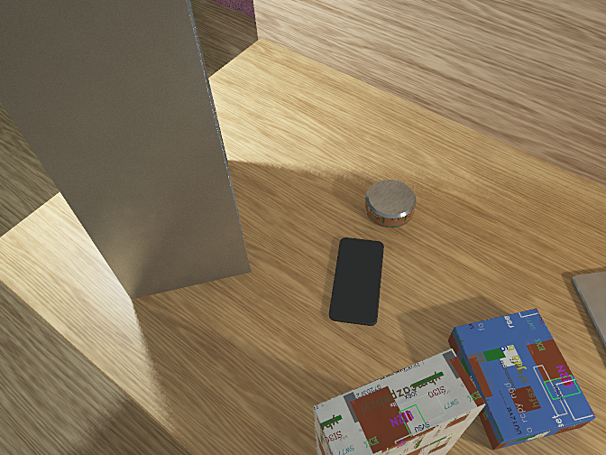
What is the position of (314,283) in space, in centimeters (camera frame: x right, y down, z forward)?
(1.8, 8.8, 81.7)

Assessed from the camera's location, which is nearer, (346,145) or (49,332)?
(346,145)

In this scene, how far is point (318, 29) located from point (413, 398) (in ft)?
2.74

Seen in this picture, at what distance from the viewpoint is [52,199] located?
0.94m

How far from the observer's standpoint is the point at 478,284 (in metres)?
0.80

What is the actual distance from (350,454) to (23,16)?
1.543 ft

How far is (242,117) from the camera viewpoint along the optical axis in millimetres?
1051

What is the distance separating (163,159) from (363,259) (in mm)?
372

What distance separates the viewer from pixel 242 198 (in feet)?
3.04

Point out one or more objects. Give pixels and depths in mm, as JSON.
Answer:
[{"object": "can", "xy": [390, 203], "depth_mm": 860}, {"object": "phone", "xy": [357, 282], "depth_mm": 805}, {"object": "box", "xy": [519, 378], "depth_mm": 666}]

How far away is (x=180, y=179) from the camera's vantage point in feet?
2.06

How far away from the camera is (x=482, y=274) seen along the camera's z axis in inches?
31.98

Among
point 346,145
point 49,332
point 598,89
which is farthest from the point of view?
point 49,332

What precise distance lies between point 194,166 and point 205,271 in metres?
0.23

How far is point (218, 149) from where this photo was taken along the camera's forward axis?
60.5 cm

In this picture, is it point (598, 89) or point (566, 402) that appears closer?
point (566, 402)

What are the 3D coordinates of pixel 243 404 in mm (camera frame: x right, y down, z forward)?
(-83, 245, 709)

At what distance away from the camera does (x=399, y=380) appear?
0.49 meters
